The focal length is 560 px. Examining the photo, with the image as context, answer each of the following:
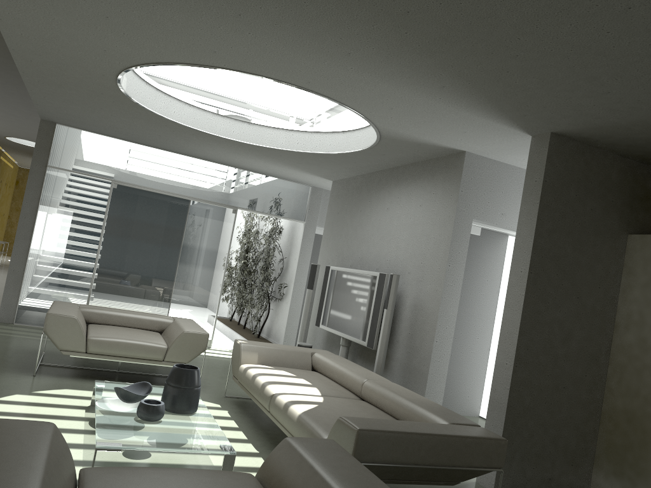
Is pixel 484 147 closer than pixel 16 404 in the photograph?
No

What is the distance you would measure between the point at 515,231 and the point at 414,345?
1509 mm

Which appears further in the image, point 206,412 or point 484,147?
point 484,147

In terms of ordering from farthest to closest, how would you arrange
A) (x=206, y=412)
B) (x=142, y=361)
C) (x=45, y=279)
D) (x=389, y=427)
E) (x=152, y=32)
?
(x=45, y=279)
(x=142, y=361)
(x=206, y=412)
(x=152, y=32)
(x=389, y=427)

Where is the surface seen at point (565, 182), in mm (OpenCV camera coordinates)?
(1836, -474, 4313)

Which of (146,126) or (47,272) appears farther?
(47,272)

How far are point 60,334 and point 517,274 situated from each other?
395cm

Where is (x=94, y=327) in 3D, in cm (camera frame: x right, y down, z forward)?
(-230, 83, 560)

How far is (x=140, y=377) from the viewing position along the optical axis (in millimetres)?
5657

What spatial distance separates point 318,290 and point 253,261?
9.47 ft

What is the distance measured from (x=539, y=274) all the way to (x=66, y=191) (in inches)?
242

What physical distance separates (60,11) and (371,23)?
6.79 ft

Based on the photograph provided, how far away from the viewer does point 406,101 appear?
4.16m

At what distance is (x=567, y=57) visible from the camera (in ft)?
9.84

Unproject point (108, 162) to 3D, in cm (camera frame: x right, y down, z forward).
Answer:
(-299, -111, 775)

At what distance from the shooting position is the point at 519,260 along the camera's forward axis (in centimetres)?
430

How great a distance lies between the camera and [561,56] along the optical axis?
2997mm

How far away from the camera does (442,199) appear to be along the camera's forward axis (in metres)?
5.42

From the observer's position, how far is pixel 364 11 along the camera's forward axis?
2900mm

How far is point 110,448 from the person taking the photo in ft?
10.2

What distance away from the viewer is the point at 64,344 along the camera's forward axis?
16.6ft

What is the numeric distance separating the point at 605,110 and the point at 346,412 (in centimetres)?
263

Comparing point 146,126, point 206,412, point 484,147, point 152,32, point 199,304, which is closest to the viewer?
point 152,32
